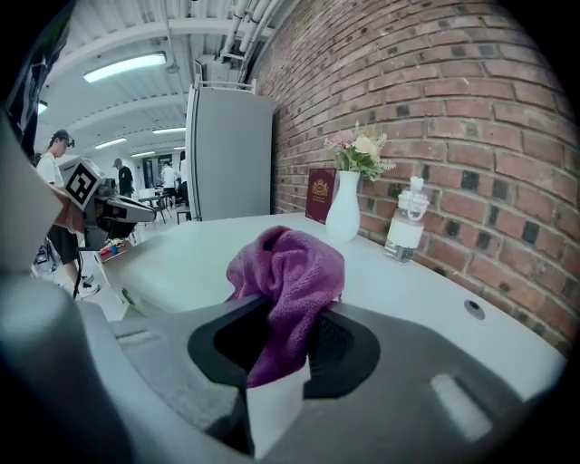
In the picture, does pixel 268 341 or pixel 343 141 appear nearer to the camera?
pixel 268 341

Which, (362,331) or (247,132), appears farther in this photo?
(247,132)

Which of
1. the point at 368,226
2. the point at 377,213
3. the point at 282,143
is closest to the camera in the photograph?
the point at 377,213

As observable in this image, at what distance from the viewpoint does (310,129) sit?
590 millimetres

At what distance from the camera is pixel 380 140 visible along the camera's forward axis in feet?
0.94

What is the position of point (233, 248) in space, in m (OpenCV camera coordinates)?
(-0.139, 0.052, 0.343)

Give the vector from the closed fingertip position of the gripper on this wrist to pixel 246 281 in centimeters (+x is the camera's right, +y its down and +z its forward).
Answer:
(-2.7, -0.9, 0.0)

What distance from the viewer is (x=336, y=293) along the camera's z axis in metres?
0.09

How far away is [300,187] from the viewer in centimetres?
75.0

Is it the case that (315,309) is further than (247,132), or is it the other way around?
(247,132)

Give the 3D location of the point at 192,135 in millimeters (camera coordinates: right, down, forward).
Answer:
(-548, -546, 613)

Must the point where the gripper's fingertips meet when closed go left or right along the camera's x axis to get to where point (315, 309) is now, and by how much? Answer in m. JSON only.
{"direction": "right", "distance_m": 0.026}

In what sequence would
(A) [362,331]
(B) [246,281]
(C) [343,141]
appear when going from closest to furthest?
1. (A) [362,331]
2. (B) [246,281]
3. (C) [343,141]

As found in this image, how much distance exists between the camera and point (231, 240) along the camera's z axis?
1.263 feet

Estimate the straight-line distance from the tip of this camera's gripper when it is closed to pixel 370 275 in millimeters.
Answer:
236

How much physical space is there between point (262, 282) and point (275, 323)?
32 mm

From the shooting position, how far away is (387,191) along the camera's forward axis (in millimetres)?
346

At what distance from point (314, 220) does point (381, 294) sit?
0.43 meters

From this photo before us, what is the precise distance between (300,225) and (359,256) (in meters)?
0.27

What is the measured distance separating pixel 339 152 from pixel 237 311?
38.1cm

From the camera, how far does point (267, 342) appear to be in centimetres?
9.2

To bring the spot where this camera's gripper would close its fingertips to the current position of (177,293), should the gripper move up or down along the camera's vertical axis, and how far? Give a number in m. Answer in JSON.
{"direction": "down", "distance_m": 0.057}

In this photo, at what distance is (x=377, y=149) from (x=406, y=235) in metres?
0.21

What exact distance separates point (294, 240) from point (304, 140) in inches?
28.68

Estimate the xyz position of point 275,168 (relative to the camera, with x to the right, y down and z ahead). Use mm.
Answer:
(-89, -472, 1008)

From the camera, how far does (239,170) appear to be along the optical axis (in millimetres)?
824

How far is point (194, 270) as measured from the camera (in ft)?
0.81
